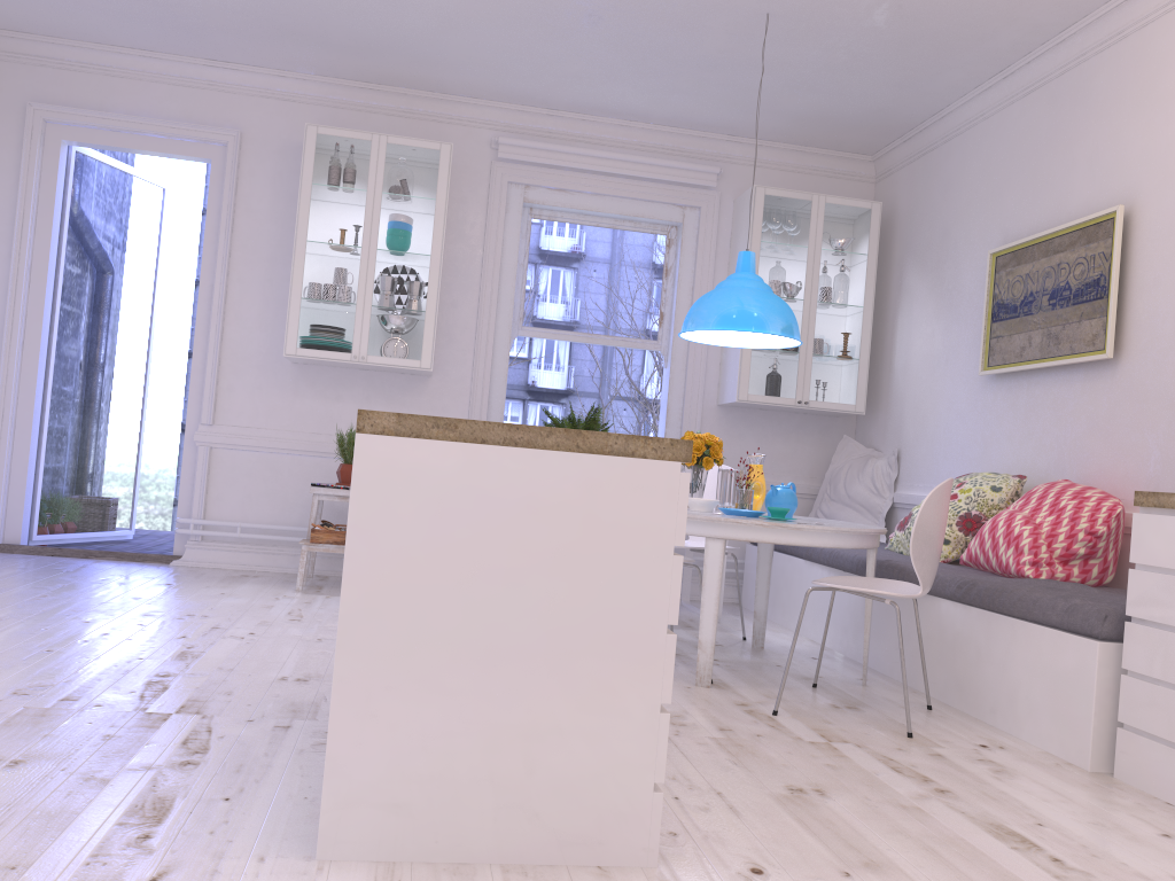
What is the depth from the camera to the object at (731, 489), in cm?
449.2
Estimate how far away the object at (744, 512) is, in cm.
409.0
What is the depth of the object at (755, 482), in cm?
448.5
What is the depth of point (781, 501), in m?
4.26
